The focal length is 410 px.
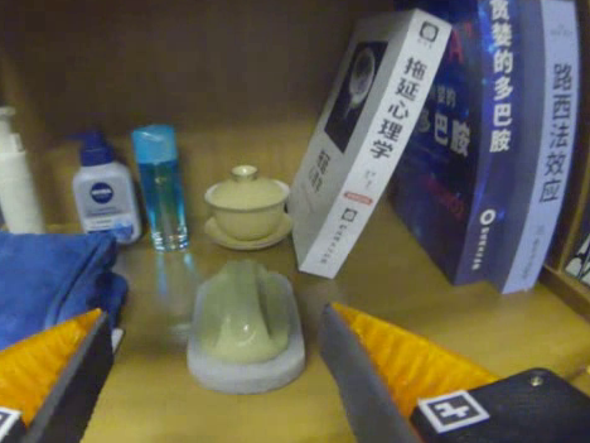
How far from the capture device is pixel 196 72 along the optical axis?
40.5cm

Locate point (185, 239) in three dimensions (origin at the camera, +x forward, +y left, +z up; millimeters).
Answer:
(412, 110, -22)

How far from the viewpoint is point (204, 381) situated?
0.235 metres

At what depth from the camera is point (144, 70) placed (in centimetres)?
39.1

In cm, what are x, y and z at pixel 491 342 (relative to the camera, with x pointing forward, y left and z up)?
(26.3, -14.4, -10.4)

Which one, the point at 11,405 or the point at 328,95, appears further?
the point at 328,95

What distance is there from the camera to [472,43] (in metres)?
0.241

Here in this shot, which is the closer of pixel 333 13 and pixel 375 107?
pixel 375 107

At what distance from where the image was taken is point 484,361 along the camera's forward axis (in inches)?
9.71

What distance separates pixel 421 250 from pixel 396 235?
4.1cm

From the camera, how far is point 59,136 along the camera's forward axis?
1.333 ft

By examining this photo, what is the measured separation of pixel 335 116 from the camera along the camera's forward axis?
0.390 m

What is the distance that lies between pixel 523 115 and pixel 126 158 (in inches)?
15.47

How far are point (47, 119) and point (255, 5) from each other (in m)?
0.279

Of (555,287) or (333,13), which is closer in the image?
(555,287)

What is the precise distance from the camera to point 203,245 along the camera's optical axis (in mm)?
414

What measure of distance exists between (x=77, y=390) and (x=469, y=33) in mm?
307

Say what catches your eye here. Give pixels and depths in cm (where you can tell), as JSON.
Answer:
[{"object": "lidded cup", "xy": [247, 200], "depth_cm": 37.4}, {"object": "blue glass bottle", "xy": [160, 187]}, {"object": "leaning books", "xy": [472, 130], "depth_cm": 27.3}, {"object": "small white bottle", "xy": [104, 191], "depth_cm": 37.5}, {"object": "pump bottle", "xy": [13, 174], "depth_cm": 33.6}, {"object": "countertop", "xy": [383, 282], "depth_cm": 34.7}]
